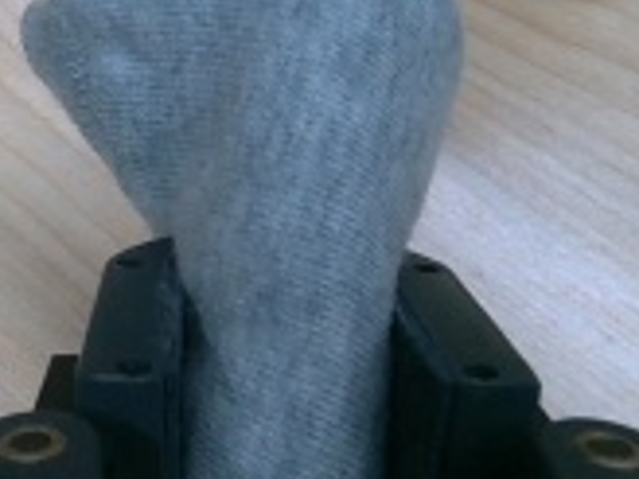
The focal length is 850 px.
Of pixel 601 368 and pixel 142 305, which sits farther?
pixel 601 368

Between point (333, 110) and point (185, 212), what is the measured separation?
0.020m

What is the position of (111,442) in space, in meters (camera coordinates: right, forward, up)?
(-0.019, 0.073, -0.018)

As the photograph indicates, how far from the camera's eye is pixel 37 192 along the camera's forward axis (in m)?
0.152

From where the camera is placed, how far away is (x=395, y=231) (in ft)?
0.298

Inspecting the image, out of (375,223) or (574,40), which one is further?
(574,40)

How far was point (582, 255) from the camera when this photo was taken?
0.166m

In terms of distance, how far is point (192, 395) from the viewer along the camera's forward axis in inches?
3.39

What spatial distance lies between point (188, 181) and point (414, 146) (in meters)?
0.024

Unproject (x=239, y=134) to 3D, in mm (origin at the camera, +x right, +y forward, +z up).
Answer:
(-8, 87, 11)

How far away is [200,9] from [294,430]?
43 millimetres

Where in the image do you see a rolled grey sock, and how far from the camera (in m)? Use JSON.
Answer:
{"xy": [263, 110], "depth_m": 0.085}

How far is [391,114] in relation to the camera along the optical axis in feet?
0.289

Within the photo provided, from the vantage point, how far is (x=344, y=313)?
0.086m

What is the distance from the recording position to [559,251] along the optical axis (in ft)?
0.543

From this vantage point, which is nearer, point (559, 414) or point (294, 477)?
point (294, 477)

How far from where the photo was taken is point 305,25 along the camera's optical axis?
0.084m
